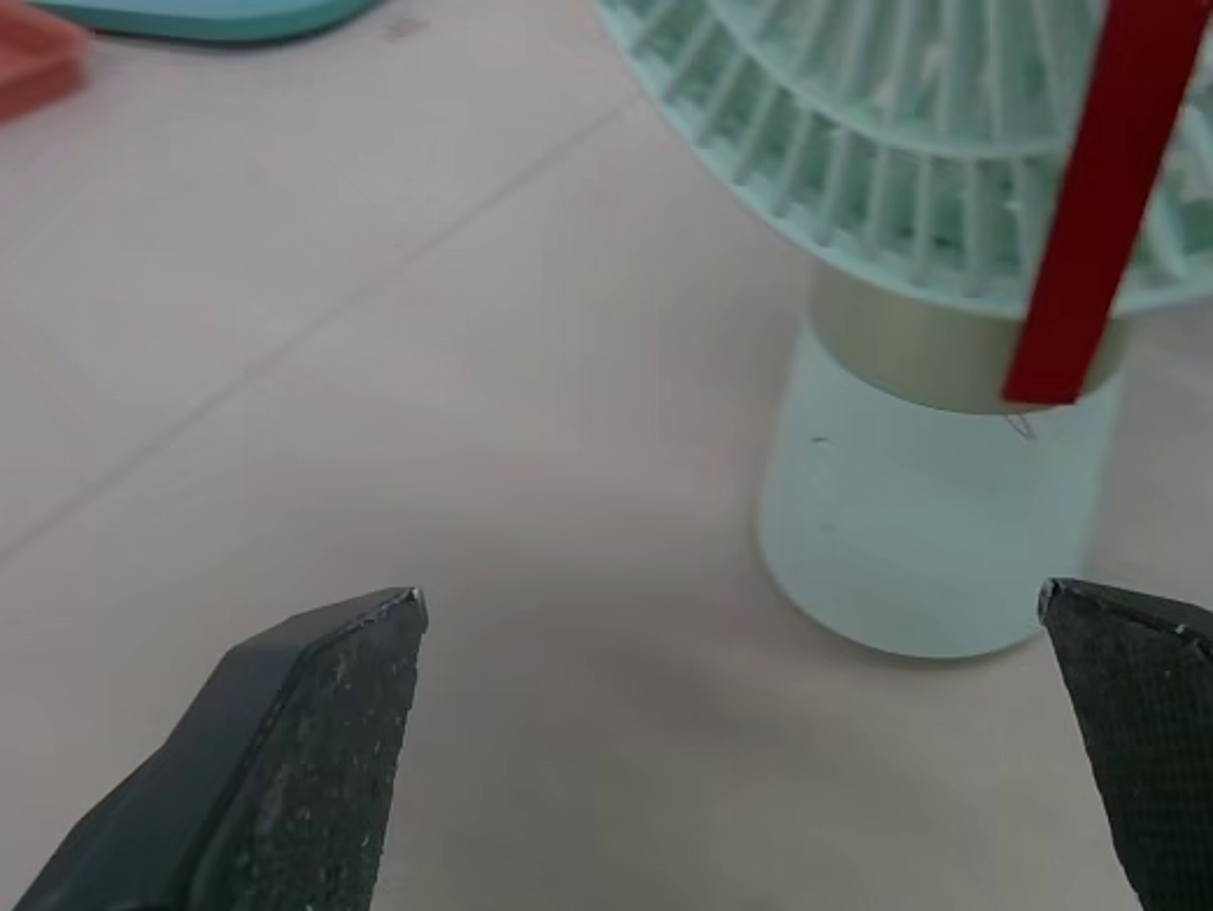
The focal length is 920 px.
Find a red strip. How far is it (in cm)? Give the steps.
Location: (1104, 196)
Opposite edges: (1060, 184), (1143, 212)
Span in pixels = sqrt((1143 - 1060)**2 + (212 - 184)**2) = 88 px
Real span ~ 1.1 cm
Depth = focal length * real span / span in pixels = 920 * 1.1 / 88 = 11.5 cm
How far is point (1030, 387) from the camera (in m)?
0.13
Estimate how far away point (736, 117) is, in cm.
13.9
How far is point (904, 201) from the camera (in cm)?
13.7
